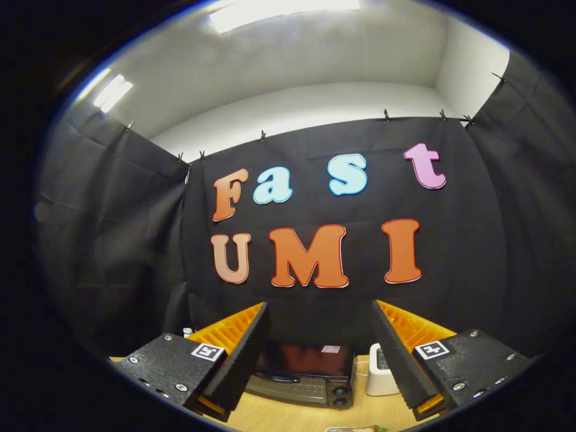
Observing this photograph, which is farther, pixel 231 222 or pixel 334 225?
pixel 231 222

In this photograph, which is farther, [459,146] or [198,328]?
[198,328]

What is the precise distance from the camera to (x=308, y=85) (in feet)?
6.246

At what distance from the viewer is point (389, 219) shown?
28.69 inches

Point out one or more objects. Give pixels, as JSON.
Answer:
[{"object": "toaster oven", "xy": [305, 375]}, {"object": "wooden table", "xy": [290, 417]}, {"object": "small white appliance", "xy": [378, 375]}]

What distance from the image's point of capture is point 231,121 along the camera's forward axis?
205.9cm

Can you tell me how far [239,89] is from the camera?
194.0 cm

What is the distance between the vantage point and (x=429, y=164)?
0.721 meters

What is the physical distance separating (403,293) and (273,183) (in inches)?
33.52

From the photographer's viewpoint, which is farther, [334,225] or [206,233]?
[206,233]

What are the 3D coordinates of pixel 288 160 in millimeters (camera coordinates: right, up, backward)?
(-3, 345, -1032)

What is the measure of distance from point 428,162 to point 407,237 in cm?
44.1

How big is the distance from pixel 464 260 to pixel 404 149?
25.99 inches

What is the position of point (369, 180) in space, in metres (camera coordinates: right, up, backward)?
(0.358, 0.185, -0.813)

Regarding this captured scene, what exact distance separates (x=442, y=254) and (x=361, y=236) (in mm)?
360

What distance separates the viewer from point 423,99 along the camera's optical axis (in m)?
1.373

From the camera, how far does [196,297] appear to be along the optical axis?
3.359 feet

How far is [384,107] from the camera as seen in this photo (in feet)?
4.881
